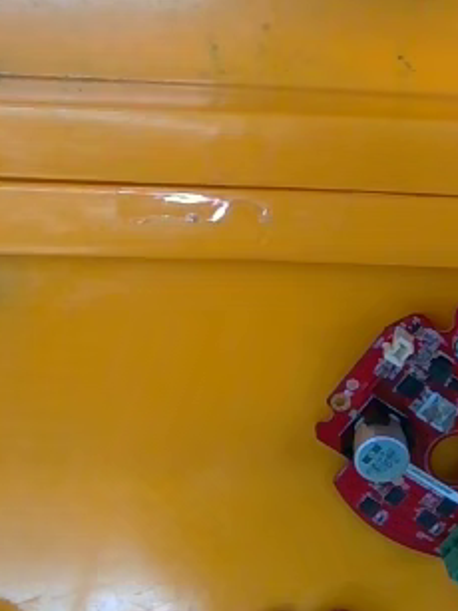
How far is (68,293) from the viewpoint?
0.769ft

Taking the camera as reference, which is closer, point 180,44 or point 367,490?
point 180,44

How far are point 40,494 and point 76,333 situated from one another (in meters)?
0.056

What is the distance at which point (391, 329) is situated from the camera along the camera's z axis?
0.734 feet

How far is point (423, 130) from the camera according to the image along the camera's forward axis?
0.157m

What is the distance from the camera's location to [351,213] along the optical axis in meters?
0.162

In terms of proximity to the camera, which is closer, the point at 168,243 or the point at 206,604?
the point at 168,243

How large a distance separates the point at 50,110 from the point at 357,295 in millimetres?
108

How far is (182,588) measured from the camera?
26.2 centimetres

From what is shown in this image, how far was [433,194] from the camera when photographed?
0.160 m

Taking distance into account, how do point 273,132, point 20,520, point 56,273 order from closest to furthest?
point 273,132, point 56,273, point 20,520

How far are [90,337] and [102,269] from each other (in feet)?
0.070

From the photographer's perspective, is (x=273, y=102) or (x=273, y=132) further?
(x=273, y=102)

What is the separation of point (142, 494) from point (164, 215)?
120mm

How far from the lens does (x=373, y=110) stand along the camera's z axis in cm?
20.8

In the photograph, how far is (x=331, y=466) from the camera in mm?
247

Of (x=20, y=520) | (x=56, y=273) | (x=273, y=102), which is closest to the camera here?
(x=273, y=102)

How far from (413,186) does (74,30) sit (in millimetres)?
109

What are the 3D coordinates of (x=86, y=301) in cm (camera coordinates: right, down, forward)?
(-4.1, -0.1, 23.5)

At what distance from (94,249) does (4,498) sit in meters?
0.122

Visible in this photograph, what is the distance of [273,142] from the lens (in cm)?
15.9

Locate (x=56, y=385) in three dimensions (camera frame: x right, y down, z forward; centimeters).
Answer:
(-5.2, 2.4, 24.3)

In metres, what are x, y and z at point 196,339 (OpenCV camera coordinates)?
(-0.010, 0.010, 0.237)
